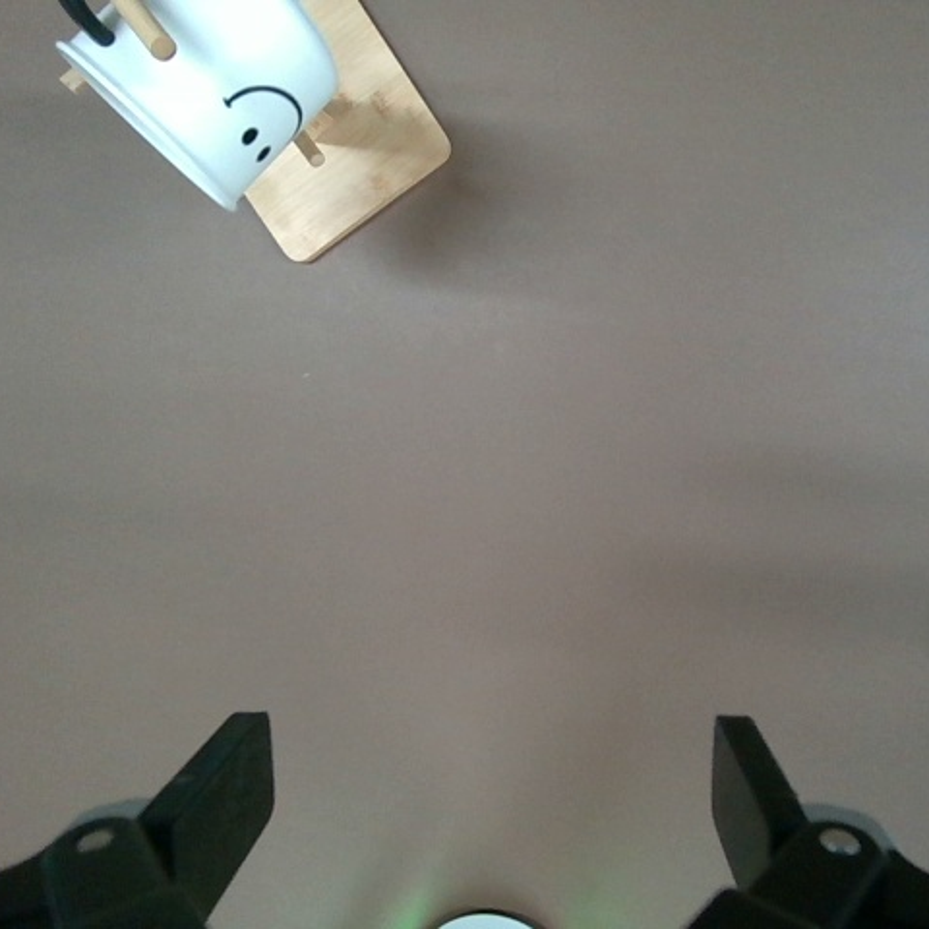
Q1. Where's the white cup at column 248, row 78 relative to you, gripper frame, all three ways? Report lengths in inches.
A1. Left: 4.6 in; up: 8.7 in; forward: 7.1 in

